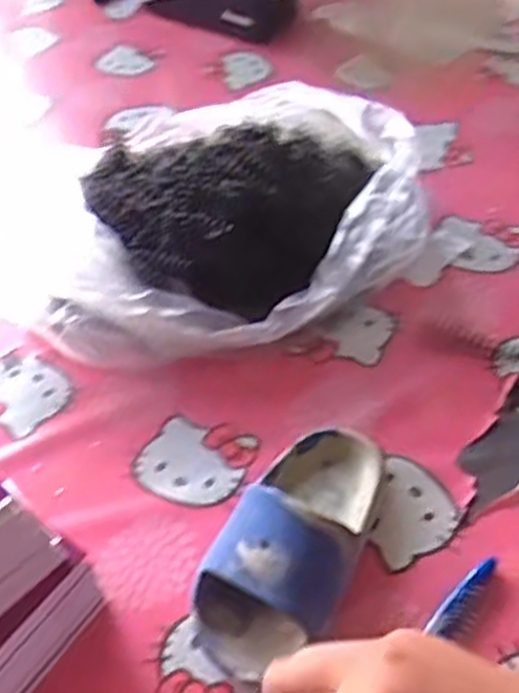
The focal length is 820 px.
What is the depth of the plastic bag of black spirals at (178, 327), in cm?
69.6
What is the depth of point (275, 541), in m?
0.47
